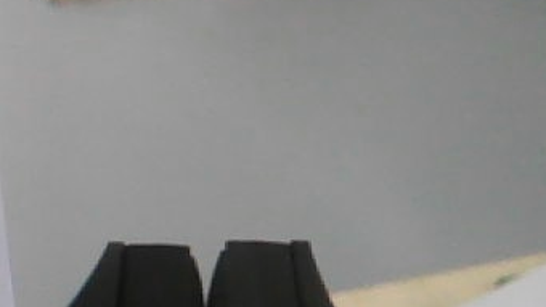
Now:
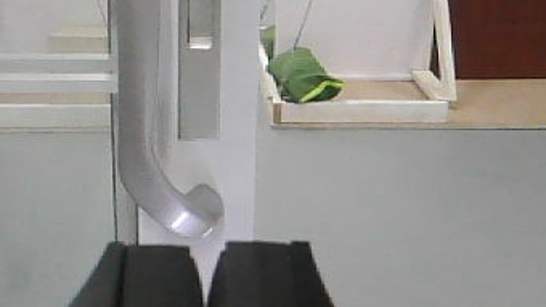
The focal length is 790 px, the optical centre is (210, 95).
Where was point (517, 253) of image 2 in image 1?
[283, 108]
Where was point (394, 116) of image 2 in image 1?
out of view
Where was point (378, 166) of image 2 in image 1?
[154, 33]
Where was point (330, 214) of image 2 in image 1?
[110, 89]
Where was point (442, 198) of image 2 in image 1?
[215, 60]
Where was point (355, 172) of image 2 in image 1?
[132, 42]
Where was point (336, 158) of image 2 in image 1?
[112, 28]
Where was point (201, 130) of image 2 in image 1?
out of view
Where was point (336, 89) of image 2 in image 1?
out of view
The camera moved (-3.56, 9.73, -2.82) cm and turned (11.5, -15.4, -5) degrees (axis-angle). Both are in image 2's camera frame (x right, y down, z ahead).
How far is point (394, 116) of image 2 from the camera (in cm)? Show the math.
Match in image 1: out of view, so can't triangulate
Depth by eye ~ 287.1 cm
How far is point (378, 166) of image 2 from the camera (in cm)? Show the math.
Match in image 1: (154, 33)
Lens distortion: small
Without the rotation = (154, 33) rotated by (-11.5, 15.4, 5) degrees = (368, 198)
Disparity in y = 198 - 166 = 32 px
Pixels from centre = 198 - 95 = 103 px
Depth = (focal length * move down - pixels from centre * move ahead) / disparity = (790 * 9.73 - 103 * (-2.82)) / 32 = (7686.7 - (-290.46)) / 32 = 7977.16 / 32 = 249.3 cm
